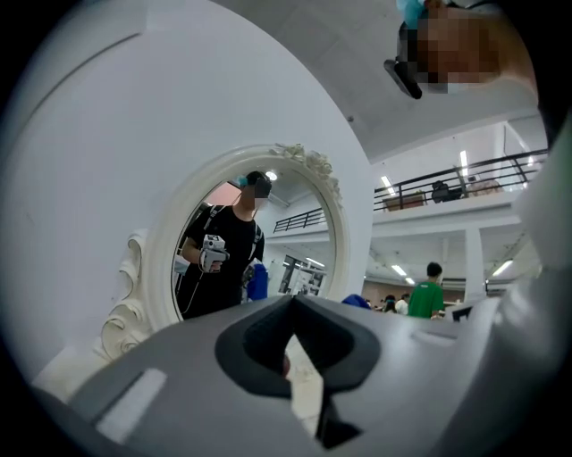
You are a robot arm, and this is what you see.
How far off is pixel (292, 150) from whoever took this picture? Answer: 0.348 m
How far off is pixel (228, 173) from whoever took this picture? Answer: 0.273 m
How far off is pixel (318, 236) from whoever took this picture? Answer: 3.763 m
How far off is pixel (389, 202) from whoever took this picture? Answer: 2.605 m
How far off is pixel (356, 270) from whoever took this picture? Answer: 0.537 m
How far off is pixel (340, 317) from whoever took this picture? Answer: 0.068 m
